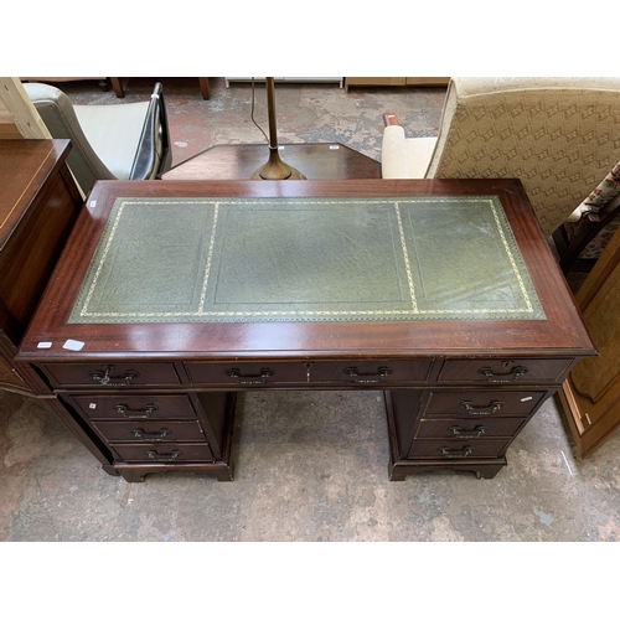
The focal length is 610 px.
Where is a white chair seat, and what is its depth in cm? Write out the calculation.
Pixel: (114, 133)
Opposite edges: (104, 106), (128, 177)
Span in pixels = √((128 − 104)² + (177 − 106)²) = 75 px
True span ≈ 28.3 cm
Depth = focal length × true span ÷ span in pixels = 610 × 28.3 ÷ 75 = 230.2 cm
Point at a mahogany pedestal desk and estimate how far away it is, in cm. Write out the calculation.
Pixel: (306, 314)
Opposite edges: (34, 319), (574, 309)
Span in pixels = √((574 − 34)² + (319 − 309)²) = 540 px
True span ≈ 128.0 cm
Depth = focal length × true span ÷ span in pixels = 610 × 128.0 ÷ 540 = 144.6 cm
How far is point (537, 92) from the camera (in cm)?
148.1
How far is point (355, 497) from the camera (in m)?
1.837
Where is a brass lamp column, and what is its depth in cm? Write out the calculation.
Pixel: (274, 156)
Opposite edges: (268, 78), (278, 180)
Span in pixels = √((278 − 268)² + (180 − 78)²) = 102 px
True span ≈ 34.9 cm
Depth = focal length × true span ÷ span in pixels = 610 × 34.9 ÷ 102 = 208.7 cm
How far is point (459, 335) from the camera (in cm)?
135.3
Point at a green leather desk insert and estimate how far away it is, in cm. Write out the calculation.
Pixel: (308, 259)
Opposite edges: (92, 263), (520, 259)
Span in pixels = √((520 − 92)² + (263 − 259)²) = 428 px
True span ≈ 102.7 cm
Depth = focal length × true span ÷ span in pixels = 610 × 102.7 ÷ 428 = 146.4 cm
